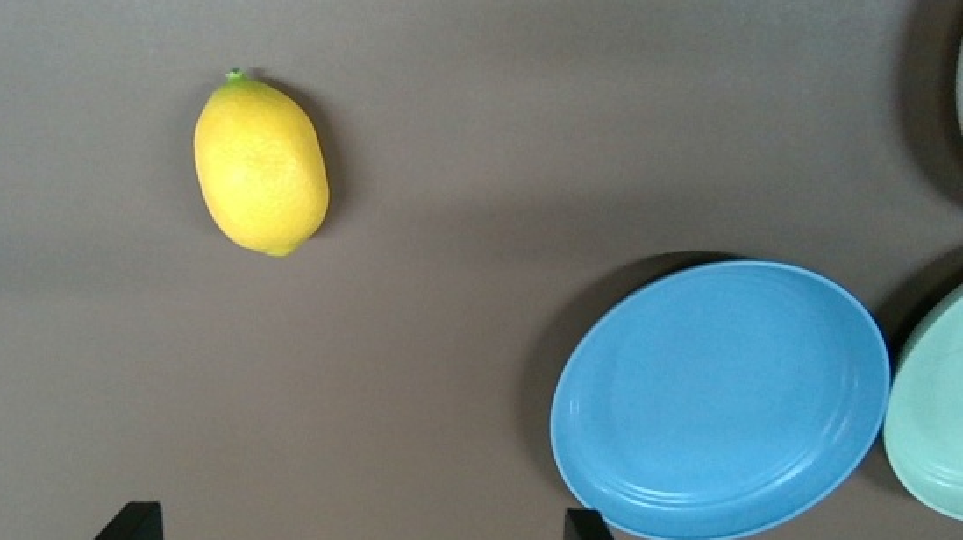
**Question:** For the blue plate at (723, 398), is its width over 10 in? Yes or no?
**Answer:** No.

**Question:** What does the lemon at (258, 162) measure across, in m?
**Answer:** Somewhere near 0.061 m.

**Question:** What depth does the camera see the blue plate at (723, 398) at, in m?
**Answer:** Around 0.420 m.

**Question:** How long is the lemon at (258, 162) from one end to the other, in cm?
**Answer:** Roughly 9.5 cm at its longest.

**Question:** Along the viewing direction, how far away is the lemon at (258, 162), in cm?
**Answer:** About 31.6 cm from the camera.

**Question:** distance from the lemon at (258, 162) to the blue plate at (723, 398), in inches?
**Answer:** Estimated: 12.3 in.

